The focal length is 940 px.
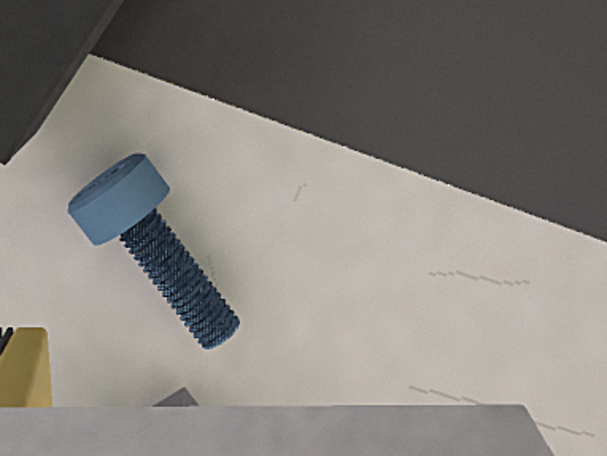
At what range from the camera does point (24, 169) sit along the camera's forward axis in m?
0.191

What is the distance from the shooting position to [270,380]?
0.688 ft

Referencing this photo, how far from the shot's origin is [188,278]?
18.7cm

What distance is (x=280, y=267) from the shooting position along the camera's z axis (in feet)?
0.661

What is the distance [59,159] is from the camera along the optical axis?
191 mm

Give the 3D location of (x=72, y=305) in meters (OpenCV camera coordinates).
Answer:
(-0.050, 0.017, 0.201)

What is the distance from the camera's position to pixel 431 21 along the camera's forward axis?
188 millimetres

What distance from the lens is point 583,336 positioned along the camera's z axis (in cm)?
21.1

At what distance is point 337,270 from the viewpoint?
0.202 metres
